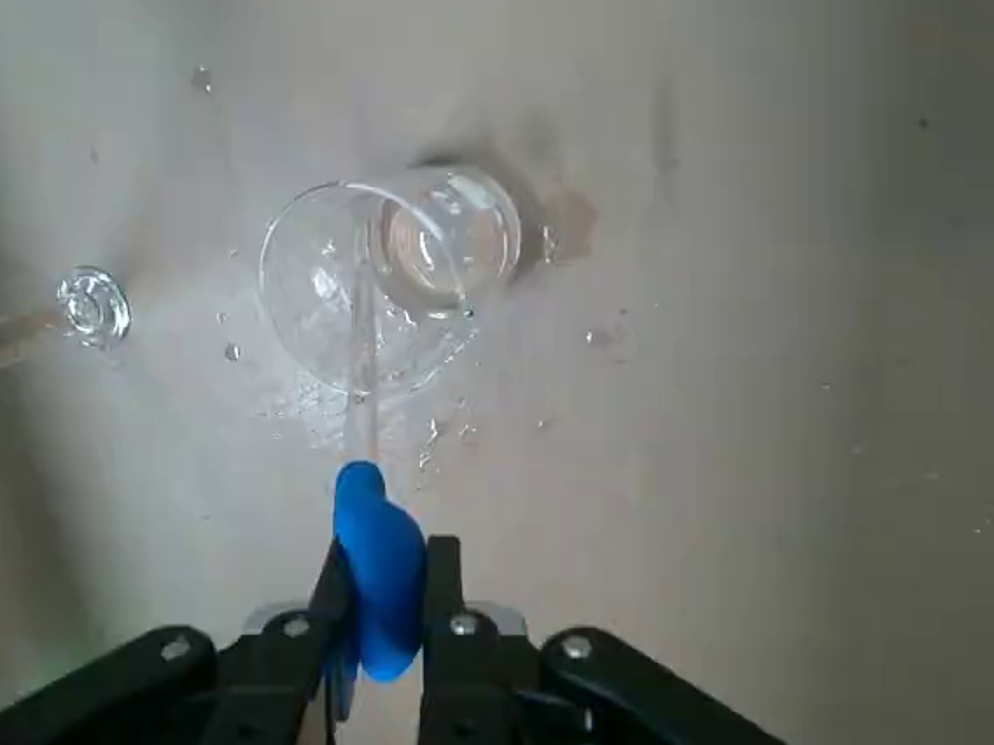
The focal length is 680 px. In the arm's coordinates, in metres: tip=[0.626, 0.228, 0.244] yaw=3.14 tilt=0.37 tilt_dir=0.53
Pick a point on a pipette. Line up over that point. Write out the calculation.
Pipette: at (371, 511)
Where the gripper would land: (562, 303)
Gap right in the image ≈ 0.000 m
Gap up in the image ≈ 0.022 m, after correcting for the viewing angle (in raw pixels, the point is below the landing spot)
Image right, in the arm's axes = (cos(yaw), sin(yaw)) = (cos(3.14), sin(3.14)) = (-1.000, 0.002)
Image up, in the arm's axes = (-sin(yaw), cos(yaw)) = (-0.002, -1.000)
Move = gap right * image right + gap up * image up = 0.000 * (-1.000, 0.002) + 0.022 * (-0.002, -1.000) = (0.000, -0.022) m
Target = tip + move = (0.626, 0.228) + (0.000, -0.022) = (0.626, 0.206) m
Distance to move = sqrt(0.000^2 + (-0.022)^2) = 0.022 m
Already lined up (within 0.02 m)? 0.022 >= 0.02, so no
